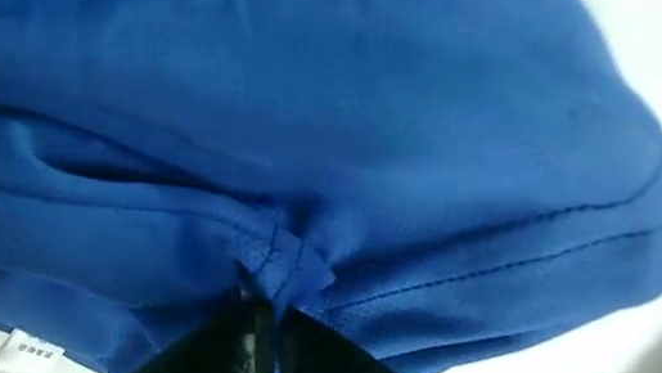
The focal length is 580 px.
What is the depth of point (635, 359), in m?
0.155
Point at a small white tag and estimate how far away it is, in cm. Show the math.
Position in the image: (23, 356)
Edges: (0, 348), (51, 370)
Size in the image = √((51 − 0)² + (370 − 348)²) = 56 px
Actual size ≈ 1.3 cm
Depth = focal length × actual size / size in the image = 580 × 1.3 / 56 = 13.5 cm
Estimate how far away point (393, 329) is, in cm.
13.4
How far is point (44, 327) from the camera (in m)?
0.139
